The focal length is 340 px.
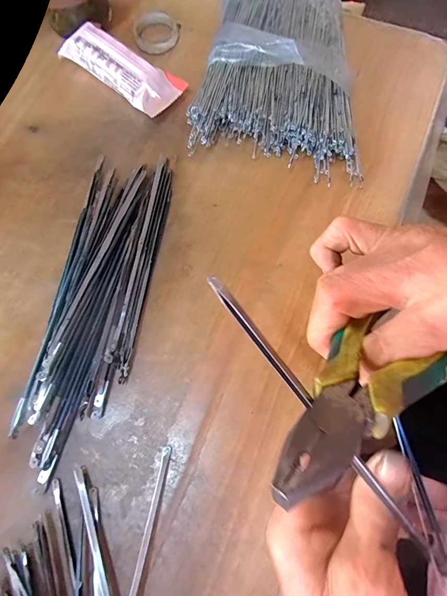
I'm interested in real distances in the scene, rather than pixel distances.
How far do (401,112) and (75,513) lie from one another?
43.5 centimetres

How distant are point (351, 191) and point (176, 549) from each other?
308 millimetres

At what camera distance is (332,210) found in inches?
11.69

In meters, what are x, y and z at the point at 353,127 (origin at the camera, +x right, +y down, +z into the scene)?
(0.118, -0.155, 0.312)

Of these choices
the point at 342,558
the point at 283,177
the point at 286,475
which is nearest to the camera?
the point at 286,475

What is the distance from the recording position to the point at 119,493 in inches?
9.37

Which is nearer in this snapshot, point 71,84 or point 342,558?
point 342,558

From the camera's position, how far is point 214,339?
270 mm

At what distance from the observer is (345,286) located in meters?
0.158

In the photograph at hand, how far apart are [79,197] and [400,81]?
1.090 feet

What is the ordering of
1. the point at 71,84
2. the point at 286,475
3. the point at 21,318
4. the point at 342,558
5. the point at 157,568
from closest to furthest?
the point at 286,475 → the point at 342,558 → the point at 157,568 → the point at 21,318 → the point at 71,84

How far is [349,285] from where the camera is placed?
158mm

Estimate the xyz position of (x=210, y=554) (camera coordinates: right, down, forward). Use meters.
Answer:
(-0.008, 0.169, 0.226)

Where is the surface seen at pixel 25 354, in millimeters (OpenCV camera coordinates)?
(-155, 44, 269)

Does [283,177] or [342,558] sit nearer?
[342,558]

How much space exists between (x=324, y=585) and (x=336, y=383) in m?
0.090

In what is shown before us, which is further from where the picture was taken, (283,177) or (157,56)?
(157,56)

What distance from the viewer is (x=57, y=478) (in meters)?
0.241

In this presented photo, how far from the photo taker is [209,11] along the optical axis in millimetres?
388

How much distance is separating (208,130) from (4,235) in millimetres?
202

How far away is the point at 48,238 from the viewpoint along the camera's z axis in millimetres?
300

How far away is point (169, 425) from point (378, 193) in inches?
10.31

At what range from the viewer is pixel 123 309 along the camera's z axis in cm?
26.9
